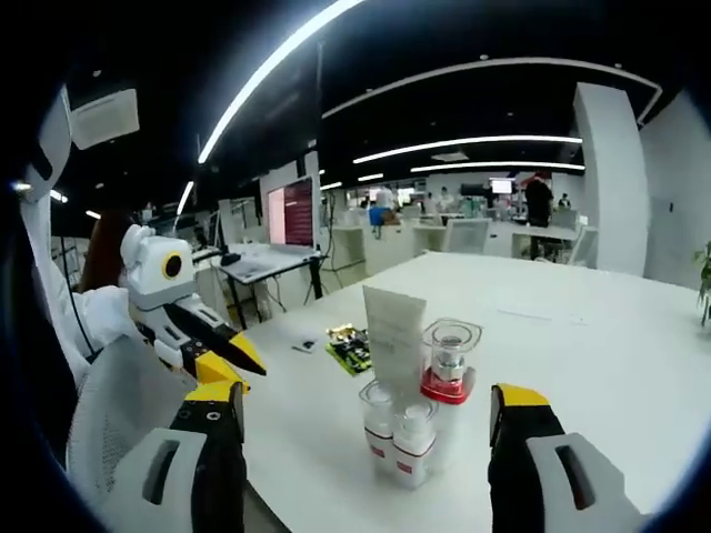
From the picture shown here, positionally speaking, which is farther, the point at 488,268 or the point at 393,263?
the point at 393,263

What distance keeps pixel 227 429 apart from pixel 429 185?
18.646ft

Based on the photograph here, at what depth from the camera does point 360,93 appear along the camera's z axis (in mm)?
2556

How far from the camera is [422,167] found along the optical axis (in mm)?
4932

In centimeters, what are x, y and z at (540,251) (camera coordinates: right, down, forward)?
(207.9, -31.6, 230.4)

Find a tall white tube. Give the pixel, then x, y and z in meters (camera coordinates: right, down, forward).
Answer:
(394,333), at (0.019, 0.043, 0.175)

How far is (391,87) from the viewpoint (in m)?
2.29

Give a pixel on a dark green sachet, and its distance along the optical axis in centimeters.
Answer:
[350,347], 43.6 centimeters

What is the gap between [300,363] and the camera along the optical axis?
39.6 cm

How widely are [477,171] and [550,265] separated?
4.73 m

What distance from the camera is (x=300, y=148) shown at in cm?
52.5

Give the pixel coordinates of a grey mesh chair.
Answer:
(111, 422)

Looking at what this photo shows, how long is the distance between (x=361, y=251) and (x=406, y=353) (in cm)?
372.2

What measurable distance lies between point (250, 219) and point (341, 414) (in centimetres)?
511.9

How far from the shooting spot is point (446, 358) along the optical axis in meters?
0.15

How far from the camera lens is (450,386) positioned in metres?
0.14

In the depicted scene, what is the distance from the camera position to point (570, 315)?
412mm

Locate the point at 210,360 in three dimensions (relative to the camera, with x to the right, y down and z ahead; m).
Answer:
(-0.124, 0.064, 0.143)

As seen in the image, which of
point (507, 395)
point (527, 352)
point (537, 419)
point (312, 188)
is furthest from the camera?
point (312, 188)

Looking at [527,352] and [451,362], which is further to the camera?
[527,352]
